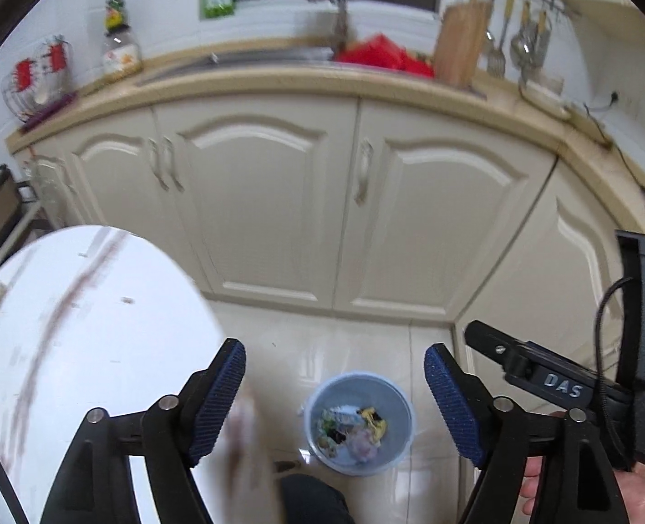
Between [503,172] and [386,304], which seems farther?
[386,304]

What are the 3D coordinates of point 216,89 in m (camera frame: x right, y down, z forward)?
(-0.203, -0.331, 0.466)

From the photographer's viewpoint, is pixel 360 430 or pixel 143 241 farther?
pixel 360 430

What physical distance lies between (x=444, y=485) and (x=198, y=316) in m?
0.926

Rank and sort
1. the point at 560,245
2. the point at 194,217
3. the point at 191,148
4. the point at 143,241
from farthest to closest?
the point at 194,217, the point at 191,148, the point at 560,245, the point at 143,241

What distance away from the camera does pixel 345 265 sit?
2.664 feet

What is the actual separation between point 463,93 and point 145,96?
646 mm

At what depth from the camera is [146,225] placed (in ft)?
2.547

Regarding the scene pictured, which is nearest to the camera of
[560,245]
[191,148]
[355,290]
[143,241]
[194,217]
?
[143,241]

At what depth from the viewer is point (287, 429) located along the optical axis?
798 mm

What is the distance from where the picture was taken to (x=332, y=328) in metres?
1.038

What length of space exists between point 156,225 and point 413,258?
2.426 feet

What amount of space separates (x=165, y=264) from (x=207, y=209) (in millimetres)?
490

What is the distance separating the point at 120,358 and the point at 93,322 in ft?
0.191

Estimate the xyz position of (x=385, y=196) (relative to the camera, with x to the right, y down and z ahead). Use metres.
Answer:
(0.137, -0.144, 0.626)

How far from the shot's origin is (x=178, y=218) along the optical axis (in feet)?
2.438

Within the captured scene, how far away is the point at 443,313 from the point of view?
3.030 feet

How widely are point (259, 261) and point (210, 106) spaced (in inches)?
18.33

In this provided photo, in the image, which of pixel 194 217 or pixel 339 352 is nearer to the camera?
pixel 194 217

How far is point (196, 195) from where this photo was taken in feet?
2.232

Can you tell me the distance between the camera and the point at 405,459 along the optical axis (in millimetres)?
737

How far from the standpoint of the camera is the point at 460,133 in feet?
1.580

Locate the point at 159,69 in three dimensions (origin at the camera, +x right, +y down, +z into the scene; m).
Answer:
(-0.550, -0.650, 0.711)
